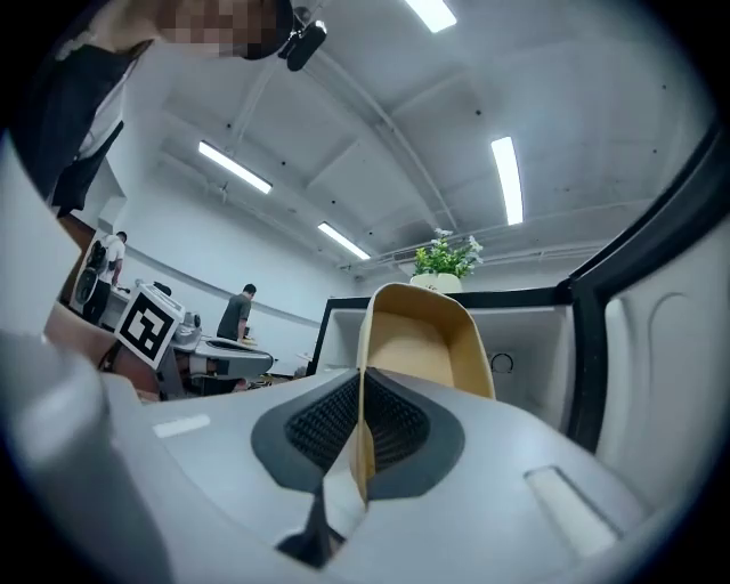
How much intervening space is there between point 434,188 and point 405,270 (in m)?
1.83

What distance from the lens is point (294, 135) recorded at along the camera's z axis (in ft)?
5.92

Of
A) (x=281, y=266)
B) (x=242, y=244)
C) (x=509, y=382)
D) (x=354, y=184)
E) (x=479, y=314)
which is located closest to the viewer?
(x=479, y=314)

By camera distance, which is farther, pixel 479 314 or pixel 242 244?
pixel 242 244

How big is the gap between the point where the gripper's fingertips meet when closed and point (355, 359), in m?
0.29

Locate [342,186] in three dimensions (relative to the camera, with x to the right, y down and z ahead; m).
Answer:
(-0.379, -1.664, 2.608)

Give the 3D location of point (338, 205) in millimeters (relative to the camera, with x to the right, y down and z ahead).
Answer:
(-513, -1512, 3022)

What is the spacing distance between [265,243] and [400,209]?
281.9cm

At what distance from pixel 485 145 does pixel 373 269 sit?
3.79 metres

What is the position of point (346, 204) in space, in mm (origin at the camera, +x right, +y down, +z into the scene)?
(-356, -1503, 2967)

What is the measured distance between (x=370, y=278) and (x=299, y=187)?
3070 millimetres

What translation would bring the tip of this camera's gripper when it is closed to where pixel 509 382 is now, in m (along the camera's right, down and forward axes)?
(0.298, 0.142, 0.155)

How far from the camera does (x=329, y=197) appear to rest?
2857mm

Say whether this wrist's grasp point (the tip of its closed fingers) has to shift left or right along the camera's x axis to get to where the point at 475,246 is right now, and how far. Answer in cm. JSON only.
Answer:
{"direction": "right", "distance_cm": 22.9}

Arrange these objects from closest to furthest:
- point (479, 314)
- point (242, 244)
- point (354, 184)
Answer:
point (479, 314)
point (354, 184)
point (242, 244)

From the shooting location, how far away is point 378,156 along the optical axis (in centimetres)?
187.5

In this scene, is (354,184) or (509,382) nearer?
(509,382)

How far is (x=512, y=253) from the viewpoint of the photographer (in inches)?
86.45

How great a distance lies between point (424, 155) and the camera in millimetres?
1950

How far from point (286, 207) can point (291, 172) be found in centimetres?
76.7

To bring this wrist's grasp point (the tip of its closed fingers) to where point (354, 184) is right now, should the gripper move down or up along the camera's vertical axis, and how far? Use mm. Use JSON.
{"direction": "up", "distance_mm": 1709}

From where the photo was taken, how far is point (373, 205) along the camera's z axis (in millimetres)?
2920

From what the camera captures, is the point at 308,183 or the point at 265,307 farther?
the point at 265,307

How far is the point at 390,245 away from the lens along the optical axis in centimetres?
394.1

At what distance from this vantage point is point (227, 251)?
9.003 feet

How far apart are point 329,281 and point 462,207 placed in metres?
3.43

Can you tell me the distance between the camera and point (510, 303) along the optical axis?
16.6 centimetres
